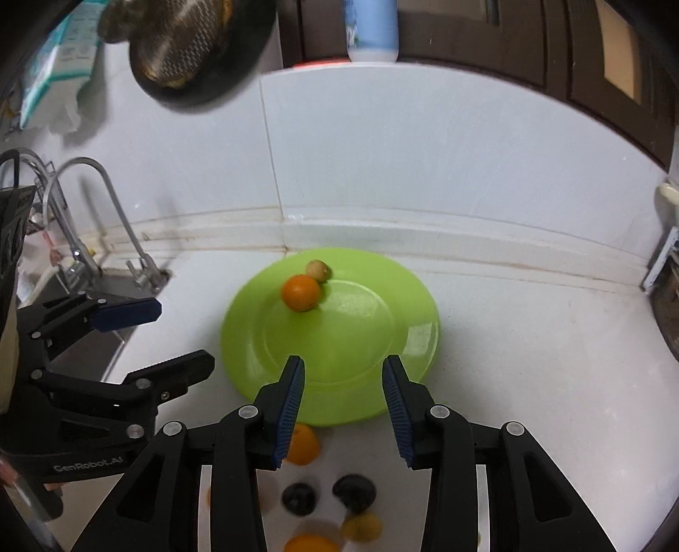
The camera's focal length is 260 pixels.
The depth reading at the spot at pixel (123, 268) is 0.389 meters.
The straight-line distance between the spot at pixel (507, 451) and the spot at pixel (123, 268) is 0.603 meters.
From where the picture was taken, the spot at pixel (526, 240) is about 0.290 meters away.
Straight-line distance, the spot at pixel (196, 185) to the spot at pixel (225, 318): 0.219 meters.
